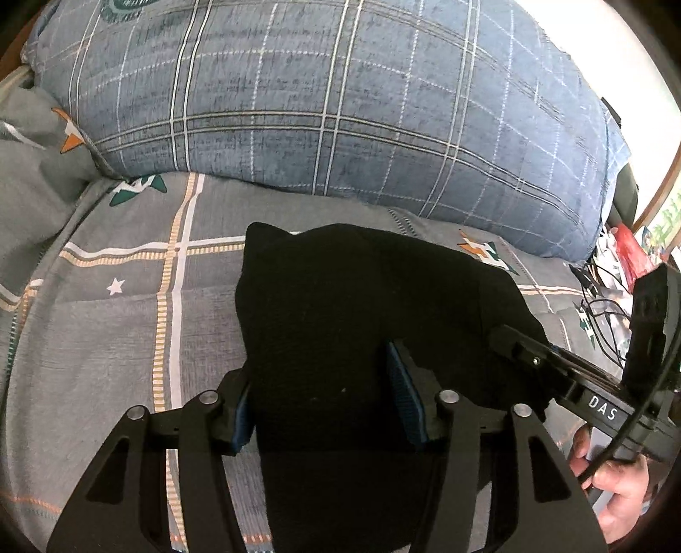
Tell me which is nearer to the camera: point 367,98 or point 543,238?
point 367,98

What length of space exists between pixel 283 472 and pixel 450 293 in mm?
131

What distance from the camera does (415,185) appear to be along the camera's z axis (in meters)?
0.300

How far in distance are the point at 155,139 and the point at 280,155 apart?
0.453ft

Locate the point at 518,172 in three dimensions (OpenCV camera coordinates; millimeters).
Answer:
(289, -162, 297)

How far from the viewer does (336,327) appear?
0.334ft

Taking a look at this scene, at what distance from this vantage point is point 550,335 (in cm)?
22.5

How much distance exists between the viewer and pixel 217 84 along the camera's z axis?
0.185 m

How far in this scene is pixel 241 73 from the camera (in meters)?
0.184

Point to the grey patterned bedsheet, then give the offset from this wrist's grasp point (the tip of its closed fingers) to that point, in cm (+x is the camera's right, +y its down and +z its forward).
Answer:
(107,332), offset (-13.8, -0.1, -1.3)

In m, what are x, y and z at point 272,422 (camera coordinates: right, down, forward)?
(-0.021, 0.054, 0.086)

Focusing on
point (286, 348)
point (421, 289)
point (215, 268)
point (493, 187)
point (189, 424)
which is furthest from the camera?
point (493, 187)

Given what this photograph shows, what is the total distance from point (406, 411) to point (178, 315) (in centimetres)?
13.6

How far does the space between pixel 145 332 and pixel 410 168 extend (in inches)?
12.01

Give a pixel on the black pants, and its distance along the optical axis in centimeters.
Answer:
[362, 306], 11.3 centimeters

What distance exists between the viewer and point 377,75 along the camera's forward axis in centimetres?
20.9

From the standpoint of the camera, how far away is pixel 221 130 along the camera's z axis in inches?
8.43

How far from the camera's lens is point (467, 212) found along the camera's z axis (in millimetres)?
339

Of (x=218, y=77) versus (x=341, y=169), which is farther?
(x=341, y=169)

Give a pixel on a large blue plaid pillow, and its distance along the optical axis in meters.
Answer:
(341, 106), 0.224 meters
